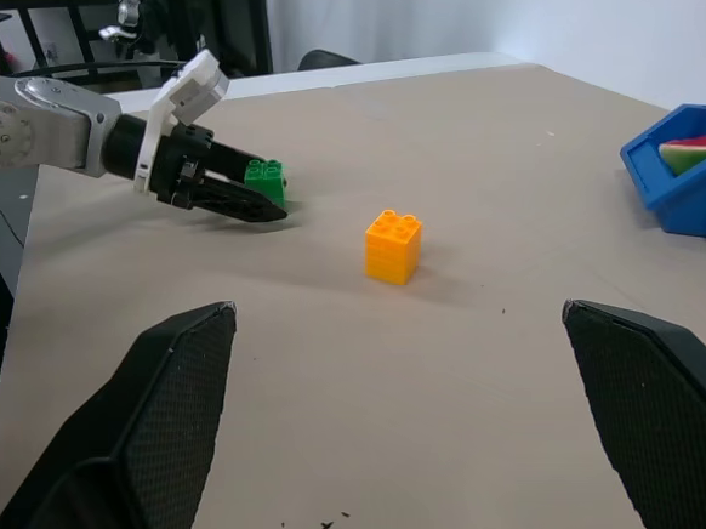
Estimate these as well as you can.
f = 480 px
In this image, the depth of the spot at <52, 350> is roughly 11.2in.
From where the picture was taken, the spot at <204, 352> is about 3.3in away.
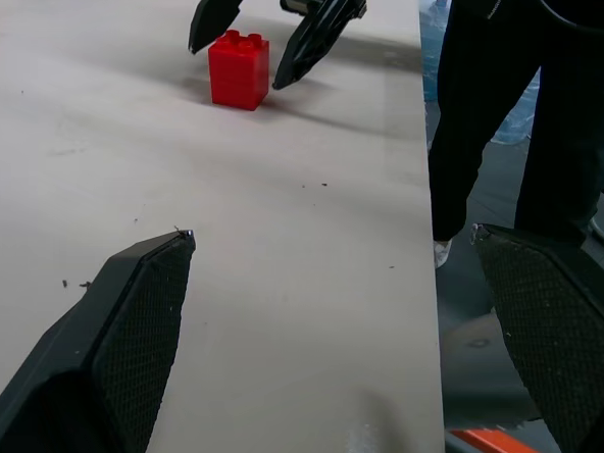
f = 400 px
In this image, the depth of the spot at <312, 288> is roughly 6.6in.
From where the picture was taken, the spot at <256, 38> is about 9.3in away.
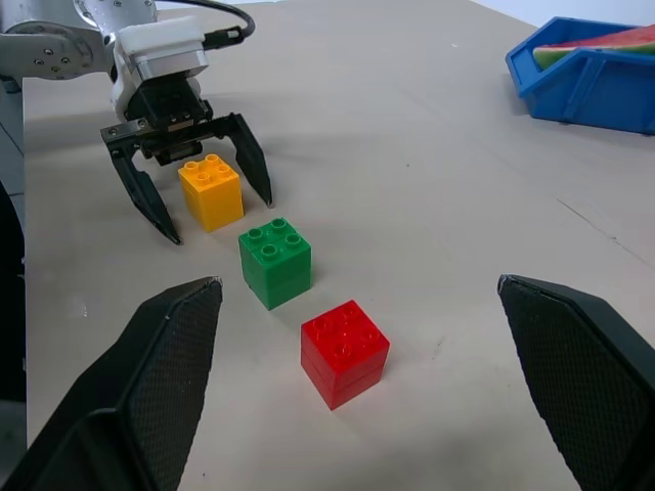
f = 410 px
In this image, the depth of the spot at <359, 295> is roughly 9.8in.
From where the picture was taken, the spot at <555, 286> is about 3.3in away.
